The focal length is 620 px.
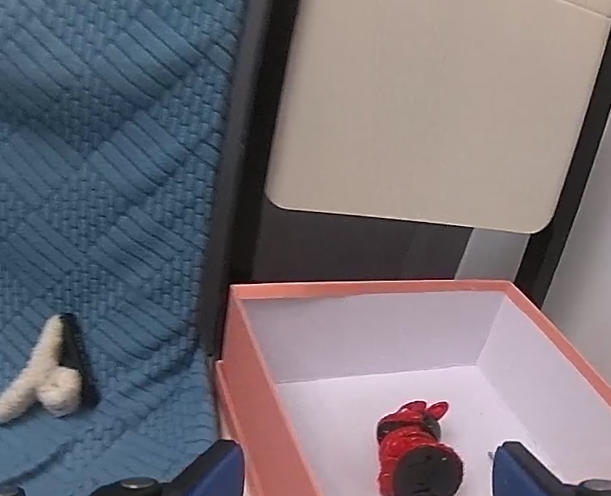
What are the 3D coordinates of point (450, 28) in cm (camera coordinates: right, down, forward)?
(12.0, -19.1, 49.8)

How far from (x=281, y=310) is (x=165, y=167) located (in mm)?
166

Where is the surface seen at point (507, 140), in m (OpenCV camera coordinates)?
(0.190, -0.105, 0.559)

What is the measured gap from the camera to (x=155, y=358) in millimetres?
573

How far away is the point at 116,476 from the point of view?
47.1 centimetres

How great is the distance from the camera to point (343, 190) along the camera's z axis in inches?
21.56

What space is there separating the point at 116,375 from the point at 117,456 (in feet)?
0.297

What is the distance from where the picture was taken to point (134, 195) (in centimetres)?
51.4

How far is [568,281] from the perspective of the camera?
791mm

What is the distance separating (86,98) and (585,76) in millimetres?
455

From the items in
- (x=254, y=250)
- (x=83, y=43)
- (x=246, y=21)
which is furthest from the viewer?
(x=254, y=250)

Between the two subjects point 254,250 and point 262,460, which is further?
point 254,250

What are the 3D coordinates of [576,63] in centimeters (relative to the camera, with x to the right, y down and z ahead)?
(25.5, -18.4, 53.6)

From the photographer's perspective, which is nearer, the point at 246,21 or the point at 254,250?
the point at 246,21

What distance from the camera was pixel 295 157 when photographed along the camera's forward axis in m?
0.524

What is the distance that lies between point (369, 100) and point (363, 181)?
75 mm

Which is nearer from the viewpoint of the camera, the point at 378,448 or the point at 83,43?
the point at 83,43

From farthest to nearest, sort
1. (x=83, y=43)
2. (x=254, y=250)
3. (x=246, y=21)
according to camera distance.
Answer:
(x=254, y=250) > (x=246, y=21) > (x=83, y=43)

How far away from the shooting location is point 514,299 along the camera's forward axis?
2.083ft

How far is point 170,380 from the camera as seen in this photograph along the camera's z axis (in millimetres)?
579

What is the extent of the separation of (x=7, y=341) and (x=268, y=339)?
0.254 meters

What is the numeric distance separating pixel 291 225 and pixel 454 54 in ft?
2.055

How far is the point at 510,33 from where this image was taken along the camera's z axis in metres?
0.509
